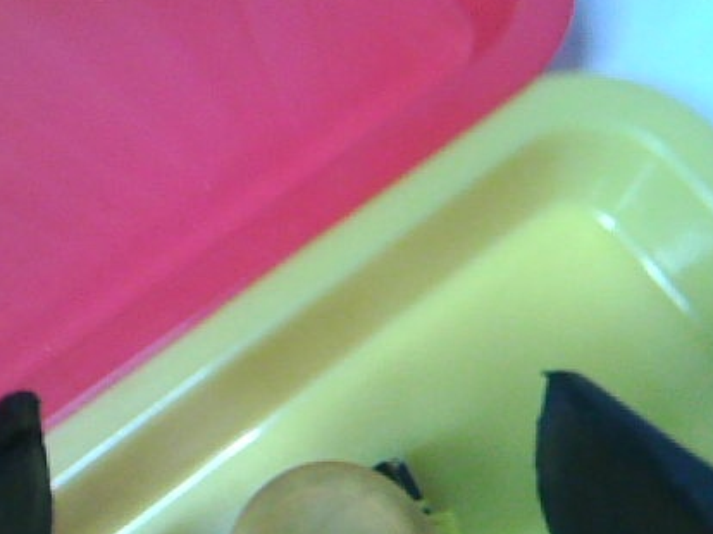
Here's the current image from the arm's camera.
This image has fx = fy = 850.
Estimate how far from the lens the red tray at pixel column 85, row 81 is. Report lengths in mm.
262 millimetres
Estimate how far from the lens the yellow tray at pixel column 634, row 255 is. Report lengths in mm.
228 millimetres
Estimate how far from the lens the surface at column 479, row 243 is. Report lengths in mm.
230 millimetres
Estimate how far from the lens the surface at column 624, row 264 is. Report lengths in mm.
229 millimetres
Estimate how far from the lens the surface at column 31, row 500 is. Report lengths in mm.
104 millimetres
